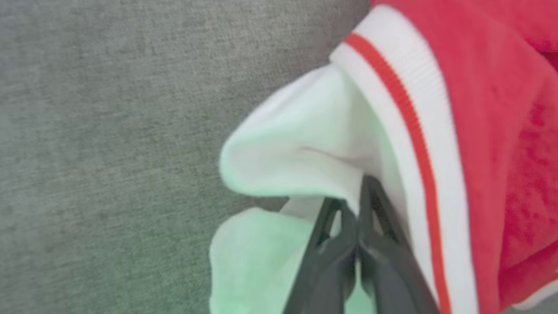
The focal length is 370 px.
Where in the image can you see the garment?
(556,56)

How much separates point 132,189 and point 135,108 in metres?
0.026

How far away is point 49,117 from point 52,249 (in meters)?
0.040

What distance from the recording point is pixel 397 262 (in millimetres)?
69

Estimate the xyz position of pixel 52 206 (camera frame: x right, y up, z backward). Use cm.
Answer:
(-6.7, -1.4, -12.7)

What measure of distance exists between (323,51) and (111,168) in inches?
3.15

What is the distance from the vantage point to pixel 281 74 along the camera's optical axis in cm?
13.4

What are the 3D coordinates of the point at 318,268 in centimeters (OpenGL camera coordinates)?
(0.8, -2.1, -7.2)

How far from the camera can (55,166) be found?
0.128 m

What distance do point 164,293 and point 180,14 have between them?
92 millimetres

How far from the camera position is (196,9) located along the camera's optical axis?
13.6 cm

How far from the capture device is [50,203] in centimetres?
12.7

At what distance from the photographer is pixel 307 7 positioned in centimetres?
13.8

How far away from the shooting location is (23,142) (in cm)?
12.8

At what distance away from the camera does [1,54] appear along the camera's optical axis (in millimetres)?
131
